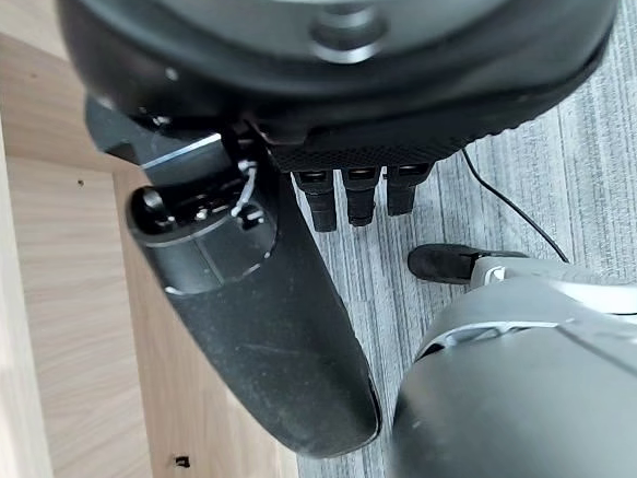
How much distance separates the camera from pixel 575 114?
1.707 ft

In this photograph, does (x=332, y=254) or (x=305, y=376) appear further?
(x=332, y=254)

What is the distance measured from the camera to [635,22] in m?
0.49

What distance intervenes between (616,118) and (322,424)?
0.65m

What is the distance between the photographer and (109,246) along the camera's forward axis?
678 mm

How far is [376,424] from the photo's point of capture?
0.12 metres

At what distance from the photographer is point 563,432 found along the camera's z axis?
7.1cm

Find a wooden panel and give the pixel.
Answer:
(47, 306)

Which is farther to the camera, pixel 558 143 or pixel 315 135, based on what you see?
pixel 558 143

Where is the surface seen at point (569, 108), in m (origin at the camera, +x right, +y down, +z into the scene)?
(0.390, -0.201, 0.523)

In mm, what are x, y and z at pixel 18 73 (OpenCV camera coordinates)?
(-296, -162, 331)

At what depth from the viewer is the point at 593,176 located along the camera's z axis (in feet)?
1.69

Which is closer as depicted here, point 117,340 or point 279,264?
point 279,264

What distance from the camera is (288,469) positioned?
62.3 cm

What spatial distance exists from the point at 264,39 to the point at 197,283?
4.2 cm

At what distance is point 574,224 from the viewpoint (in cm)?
52.4

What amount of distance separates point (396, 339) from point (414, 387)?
518 mm
